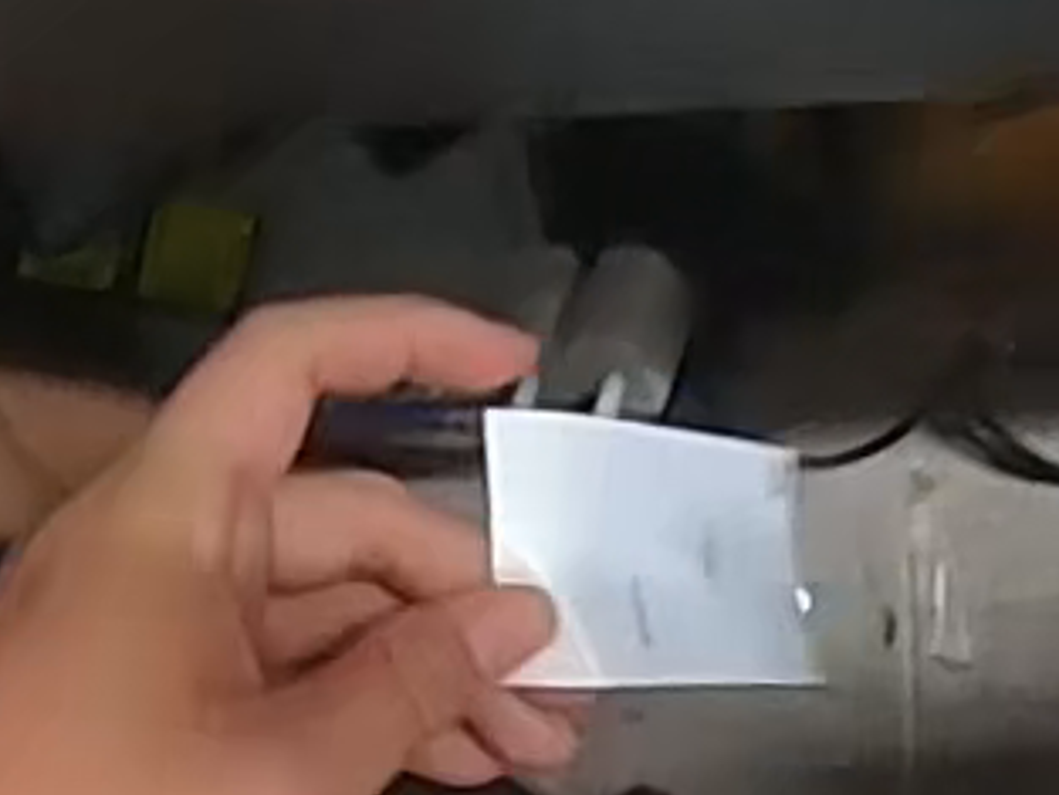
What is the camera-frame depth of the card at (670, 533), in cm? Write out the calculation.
Opposite edges: (488, 548), (801, 548)
Real span across the view ≈ 6.7 cm
Span in the image = 801 - 488 = 313 px
Focal length ≈ 1940 px
Distance from the camera = focal length * real span / span in the image = 1940 * 6.7 / 313 = 41.5 cm
